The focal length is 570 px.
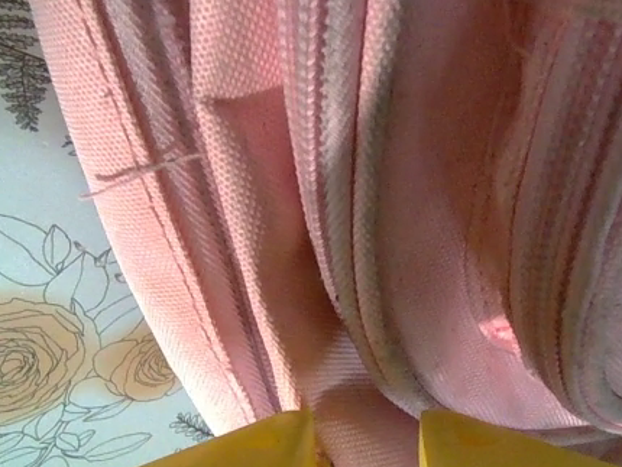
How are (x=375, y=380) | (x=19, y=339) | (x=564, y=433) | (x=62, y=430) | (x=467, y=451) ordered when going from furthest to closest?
(x=62, y=430) > (x=19, y=339) > (x=564, y=433) > (x=375, y=380) > (x=467, y=451)

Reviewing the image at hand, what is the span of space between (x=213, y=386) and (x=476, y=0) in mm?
83

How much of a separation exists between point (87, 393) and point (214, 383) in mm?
74

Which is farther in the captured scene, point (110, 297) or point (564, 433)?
point (110, 297)

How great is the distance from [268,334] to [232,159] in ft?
0.102

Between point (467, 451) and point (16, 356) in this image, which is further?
point (16, 356)

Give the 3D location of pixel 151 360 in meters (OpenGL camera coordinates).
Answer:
(-0.048, -0.038, -0.175)

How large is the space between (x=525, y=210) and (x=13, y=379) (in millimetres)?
136

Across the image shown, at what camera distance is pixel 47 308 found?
0.488 ft

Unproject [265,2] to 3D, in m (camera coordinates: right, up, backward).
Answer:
(-0.006, 0.031, -0.075)

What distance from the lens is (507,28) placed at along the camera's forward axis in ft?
0.271

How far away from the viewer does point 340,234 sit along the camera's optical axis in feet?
0.279

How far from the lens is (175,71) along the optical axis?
87mm

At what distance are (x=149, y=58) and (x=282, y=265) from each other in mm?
37

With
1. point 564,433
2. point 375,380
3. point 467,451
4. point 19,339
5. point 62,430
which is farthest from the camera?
point 62,430

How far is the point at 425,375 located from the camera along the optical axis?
10.2 centimetres

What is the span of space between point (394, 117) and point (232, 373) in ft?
0.188

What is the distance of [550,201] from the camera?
78mm

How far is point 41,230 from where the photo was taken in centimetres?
13.9

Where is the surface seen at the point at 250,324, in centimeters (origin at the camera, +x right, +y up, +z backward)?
(-1.1, -1.6, -10.2)

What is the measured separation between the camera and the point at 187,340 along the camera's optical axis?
10.9 centimetres

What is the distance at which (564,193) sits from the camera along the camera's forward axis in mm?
76

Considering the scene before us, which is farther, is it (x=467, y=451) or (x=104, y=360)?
(x=104, y=360)
